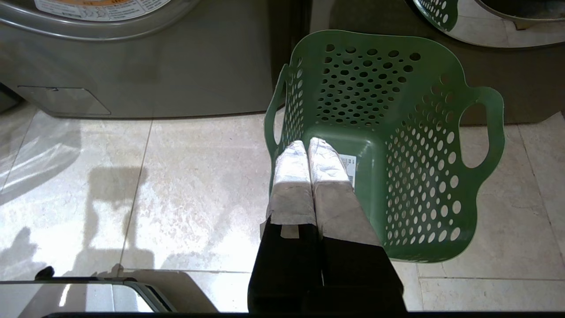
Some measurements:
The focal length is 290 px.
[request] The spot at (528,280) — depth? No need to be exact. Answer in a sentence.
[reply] The depth is 62 centimetres.
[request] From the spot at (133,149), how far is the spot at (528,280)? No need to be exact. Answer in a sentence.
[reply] That's roughly 98 centimetres.
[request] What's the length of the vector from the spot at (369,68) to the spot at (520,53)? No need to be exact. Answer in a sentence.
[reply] My estimate is 27 centimetres.
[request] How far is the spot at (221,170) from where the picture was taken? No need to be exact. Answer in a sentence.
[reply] It's about 72 centimetres away.
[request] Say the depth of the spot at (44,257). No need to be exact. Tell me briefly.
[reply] 64 centimetres, roughly.
